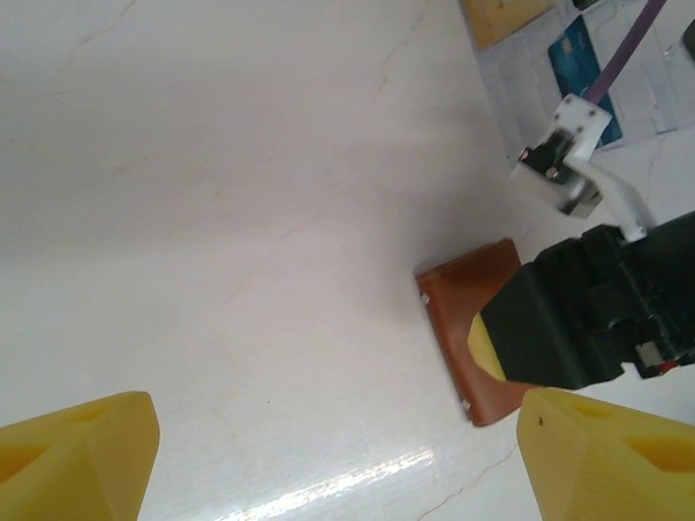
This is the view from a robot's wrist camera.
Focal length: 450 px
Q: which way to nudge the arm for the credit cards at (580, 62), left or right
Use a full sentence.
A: In this image, the credit cards at (580, 62) sits on the gripper's right.
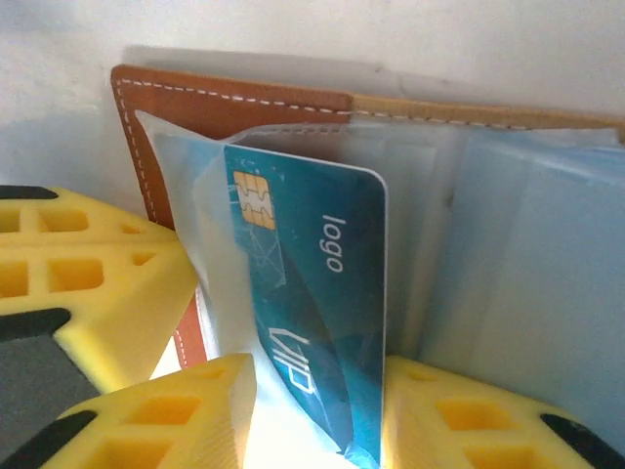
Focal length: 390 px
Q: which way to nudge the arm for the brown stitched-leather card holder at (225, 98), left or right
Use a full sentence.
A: In this image, the brown stitched-leather card holder at (225, 98) sits on the gripper's left.
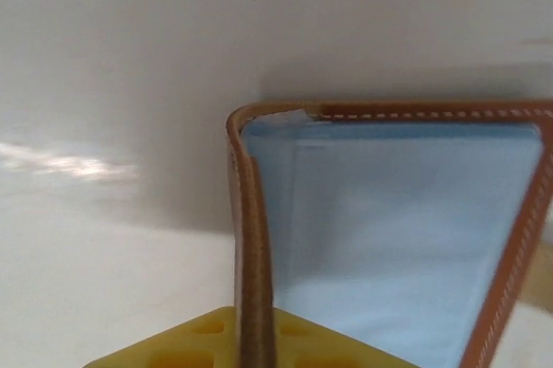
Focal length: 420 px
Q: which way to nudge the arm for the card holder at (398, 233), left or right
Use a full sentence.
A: In this image, the card holder at (398, 233) sits on the gripper's right.
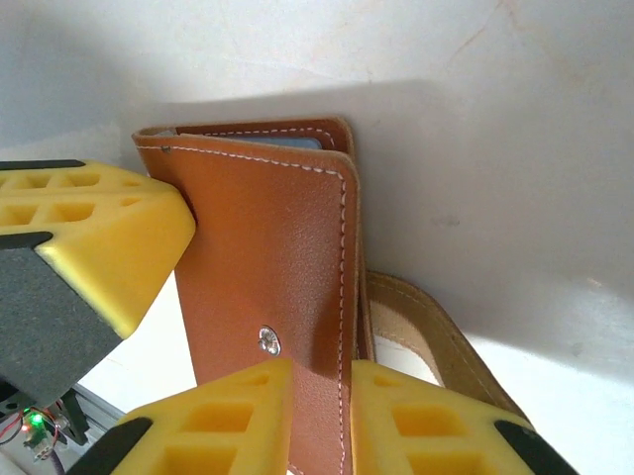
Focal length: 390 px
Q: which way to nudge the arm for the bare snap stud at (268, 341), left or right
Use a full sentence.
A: In this image, the bare snap stud at (268, 341) sits on the gripper's left.
